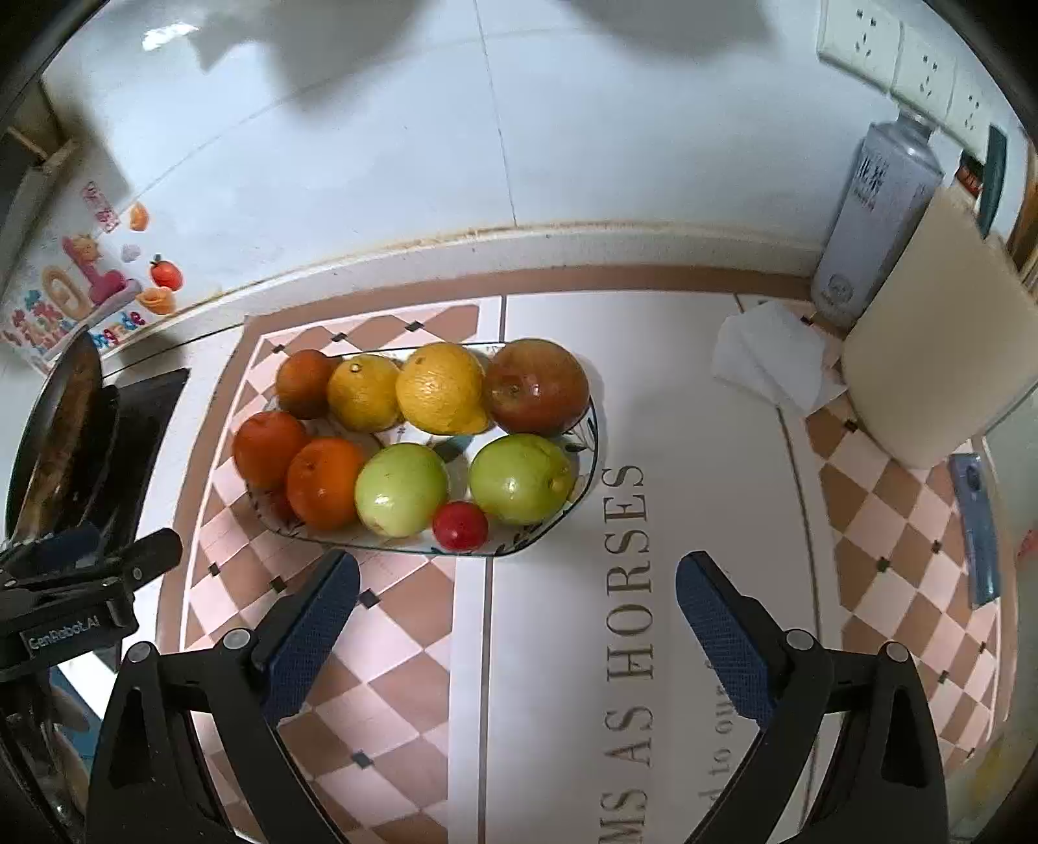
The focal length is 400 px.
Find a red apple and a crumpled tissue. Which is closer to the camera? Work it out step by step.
Red apple: pixel (537, 387), depth: about 22.6 cm
Crumpled tissue: pixel (772, 358), depth: about 27.8 cm
Compare the depths: 22.6 < 27.8
Closer to the camera: red apple
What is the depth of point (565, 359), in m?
0.233
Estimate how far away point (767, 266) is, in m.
0.333
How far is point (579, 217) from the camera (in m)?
0.326
